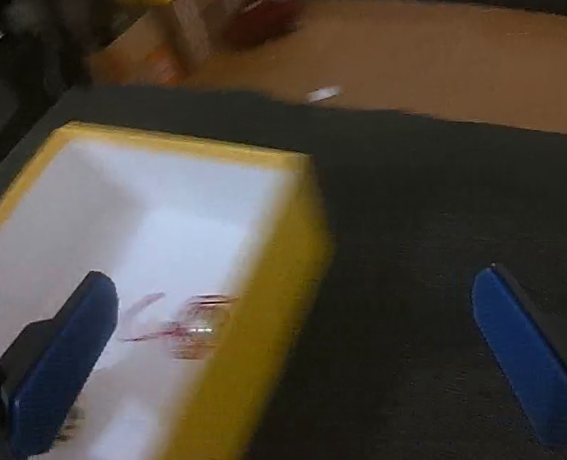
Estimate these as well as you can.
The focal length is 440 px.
From where the picture was taken, the surface at (306, 51) is about 131.1 centimeters away.
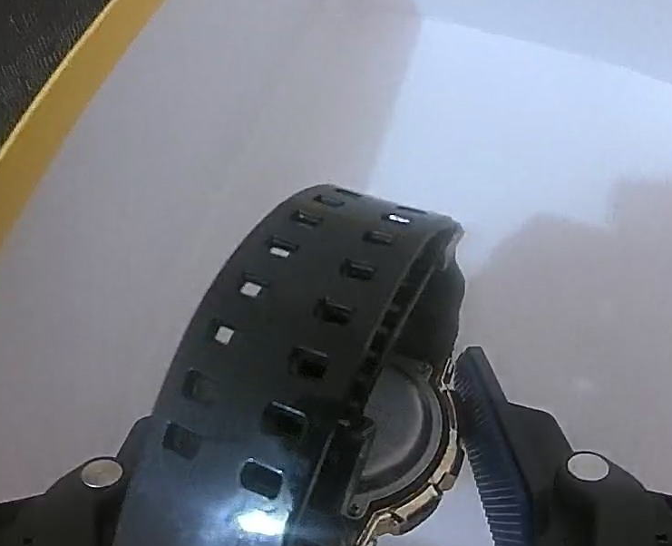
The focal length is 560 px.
From where the picture was taken, the surface at (628, 212) is about 20.5 centimeters away.
